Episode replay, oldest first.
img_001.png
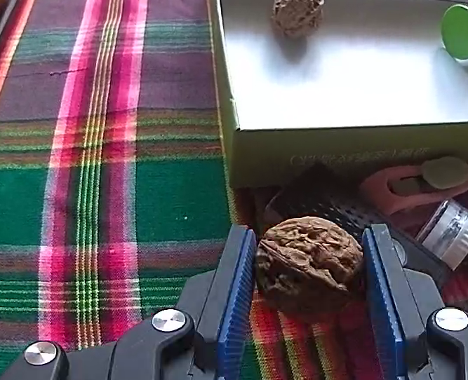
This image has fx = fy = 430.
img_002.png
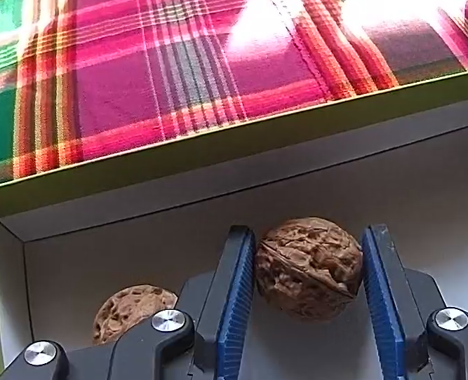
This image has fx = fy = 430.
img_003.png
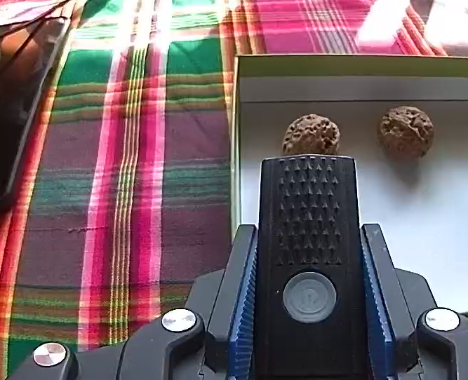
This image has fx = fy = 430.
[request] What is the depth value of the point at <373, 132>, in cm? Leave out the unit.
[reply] 23.0
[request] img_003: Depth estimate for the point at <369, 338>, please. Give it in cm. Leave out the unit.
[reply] 9.0
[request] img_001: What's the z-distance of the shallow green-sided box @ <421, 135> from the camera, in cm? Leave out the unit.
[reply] 15.4
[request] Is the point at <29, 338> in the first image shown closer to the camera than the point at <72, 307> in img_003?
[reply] yes
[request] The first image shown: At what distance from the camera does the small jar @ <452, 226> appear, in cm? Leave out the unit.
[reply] 13.9
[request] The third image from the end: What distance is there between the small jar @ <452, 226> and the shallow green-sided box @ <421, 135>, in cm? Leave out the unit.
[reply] 3.8
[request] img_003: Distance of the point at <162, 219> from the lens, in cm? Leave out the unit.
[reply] 20.9
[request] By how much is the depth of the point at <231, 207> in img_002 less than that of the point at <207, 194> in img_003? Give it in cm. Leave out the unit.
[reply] 7.4
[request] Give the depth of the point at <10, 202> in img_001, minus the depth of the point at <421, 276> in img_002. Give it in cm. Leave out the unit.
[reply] 7.4
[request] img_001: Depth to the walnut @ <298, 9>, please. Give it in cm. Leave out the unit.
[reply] 20.3
